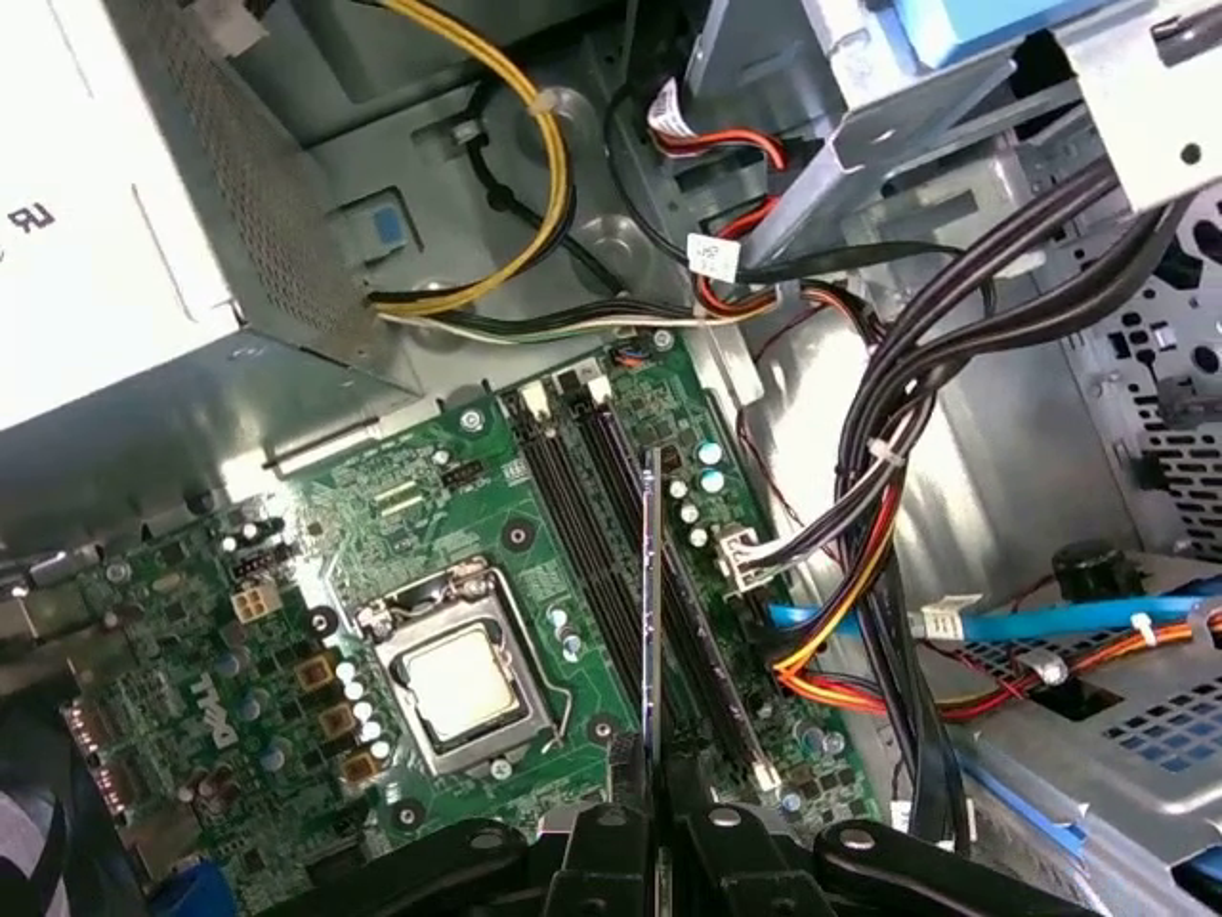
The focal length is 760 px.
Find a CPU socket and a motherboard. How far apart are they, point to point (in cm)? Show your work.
CPU socket: at (461, 660), depth: about 26.0 cm
Motherboard: at (384, 650), depth: about 26.0 cm
Gap across the image: about 2.6 cm
Depth gap = 26.0 - 26.0 = 0.0 cm
Straight-line distance = sqrt(gap across the image^2 + depth gap^2) = sqrt(2.6^2 + 0.0^2) = 2.6 cm
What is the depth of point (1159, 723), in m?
0.183
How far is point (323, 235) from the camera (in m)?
0.222
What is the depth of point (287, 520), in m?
0.264
